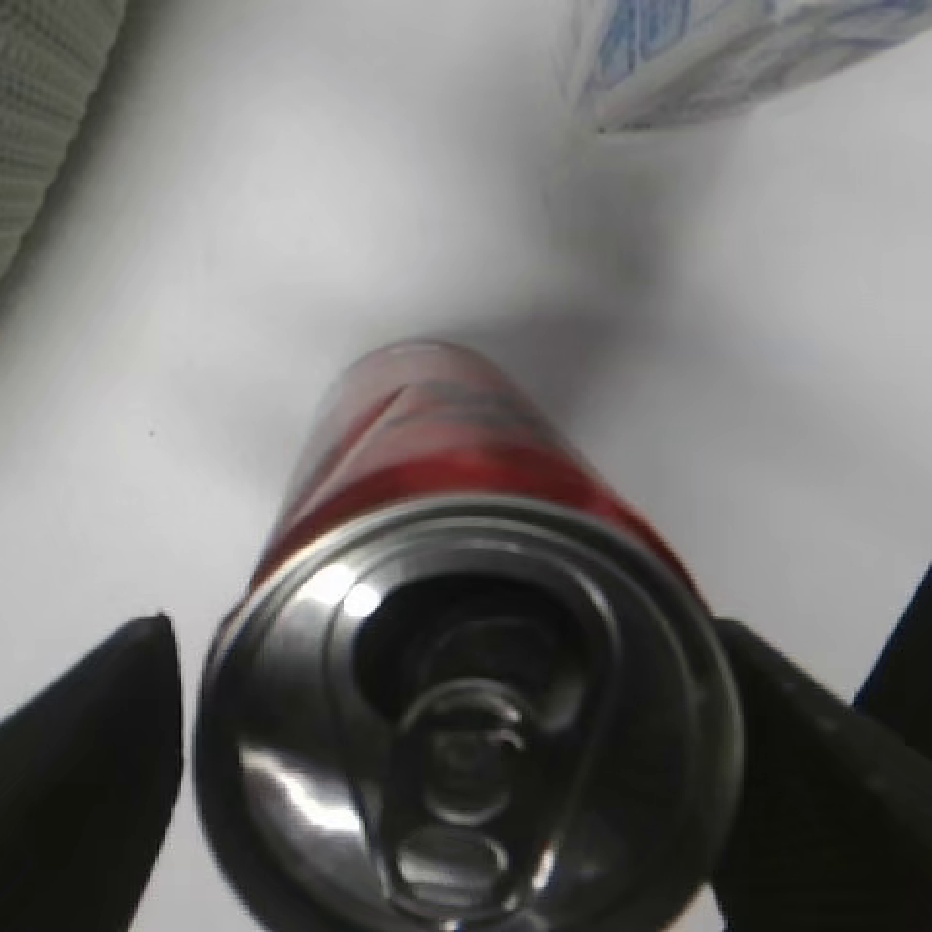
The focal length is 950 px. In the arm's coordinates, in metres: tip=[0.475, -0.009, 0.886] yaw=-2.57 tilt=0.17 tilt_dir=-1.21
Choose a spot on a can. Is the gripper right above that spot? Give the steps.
Can: pixel (465, 699)
Going straight down, the gripper lands at: (426, 685)
Gap right in the picture ≈ 0.003 m
Gap up in the picture ≈ 0.015 m
Picture right, in the arm's axes = (cos(yaw), sin(yaw)) = (cos(-2.57), sin(-2.57)) = (-0.841, -0.541)
Picture up, in the arm's axes = (-sin(yaw), cos(yaw)) = (0.541, -0.841)
Move = gap right * picture right + gap up * picture up = 0.003 * (-0.841, -0.541) + 0.015 * (0.541, -0.841) = (0.006, -0.014) m
Target = tip + move = (0.475, -0.009) + (0.006, -0.014) = (0.481, -0.023) m
Length of the move = sqrt(0.006^2 + (-0.014)^2) = 0.015 m
Lined up (within 0.02 m)? 0.015 < 0.02, so yes
